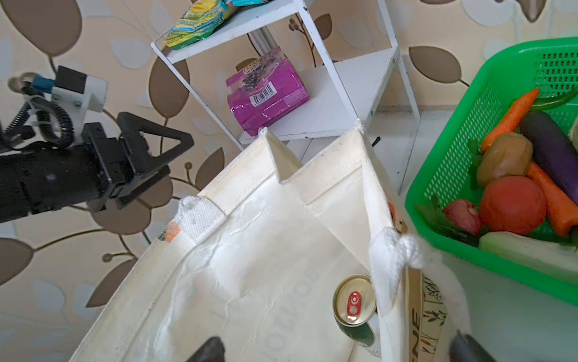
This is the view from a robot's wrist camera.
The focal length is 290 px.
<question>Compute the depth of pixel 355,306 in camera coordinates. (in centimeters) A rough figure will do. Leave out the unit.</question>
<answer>31</answer>
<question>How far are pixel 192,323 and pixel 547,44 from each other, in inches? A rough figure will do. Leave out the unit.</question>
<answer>23</answer>
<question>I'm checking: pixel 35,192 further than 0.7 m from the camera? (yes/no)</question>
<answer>no</answer>
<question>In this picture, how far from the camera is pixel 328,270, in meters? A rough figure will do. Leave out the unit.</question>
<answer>0.36</answer>
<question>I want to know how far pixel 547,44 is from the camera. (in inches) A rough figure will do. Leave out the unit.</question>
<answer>15</answer>
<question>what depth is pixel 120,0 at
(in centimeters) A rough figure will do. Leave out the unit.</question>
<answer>62</answer>
